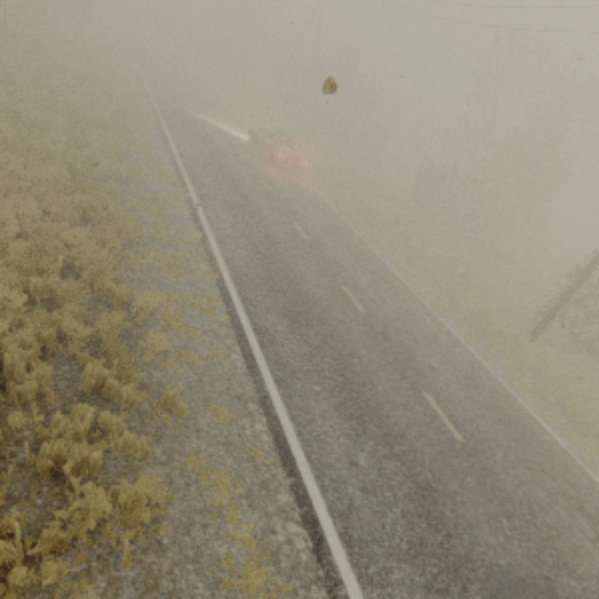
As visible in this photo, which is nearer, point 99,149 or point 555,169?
point 99,149

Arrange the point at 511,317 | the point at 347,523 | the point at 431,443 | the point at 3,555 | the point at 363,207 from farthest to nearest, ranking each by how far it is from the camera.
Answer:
the point at 363,207 > the point at 511,317 > the point at 431,443 > the point at 347,523 > the point at 3,555

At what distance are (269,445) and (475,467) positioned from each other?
3.85 meters

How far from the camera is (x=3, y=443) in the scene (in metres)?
6.79

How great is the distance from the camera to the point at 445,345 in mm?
16518

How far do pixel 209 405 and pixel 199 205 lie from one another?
401 inches

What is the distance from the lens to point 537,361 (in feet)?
63.9

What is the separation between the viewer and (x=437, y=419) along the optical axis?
11.8 meters

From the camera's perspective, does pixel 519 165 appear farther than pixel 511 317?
Yes

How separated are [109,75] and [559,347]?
2443 cm

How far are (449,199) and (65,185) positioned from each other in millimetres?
26644

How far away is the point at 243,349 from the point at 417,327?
6.76 m

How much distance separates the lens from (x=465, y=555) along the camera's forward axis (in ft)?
27.3

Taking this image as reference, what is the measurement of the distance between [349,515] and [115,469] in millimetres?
3007

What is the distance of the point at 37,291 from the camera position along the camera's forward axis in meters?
9.96

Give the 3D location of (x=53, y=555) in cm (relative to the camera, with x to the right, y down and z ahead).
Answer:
(-221, 230, 545)

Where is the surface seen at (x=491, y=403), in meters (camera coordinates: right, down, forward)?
(4.09, 2.29, 14.10)

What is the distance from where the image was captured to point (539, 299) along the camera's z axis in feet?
97.2

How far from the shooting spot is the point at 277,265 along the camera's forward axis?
1621 centimetres

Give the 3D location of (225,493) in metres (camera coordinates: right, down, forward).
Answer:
(-0.91, 2.36, 7.57)

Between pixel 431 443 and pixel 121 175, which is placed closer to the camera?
pixel 431 443

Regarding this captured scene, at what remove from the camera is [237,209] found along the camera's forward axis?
19689 mm

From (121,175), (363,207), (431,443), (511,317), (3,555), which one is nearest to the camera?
(3,555)
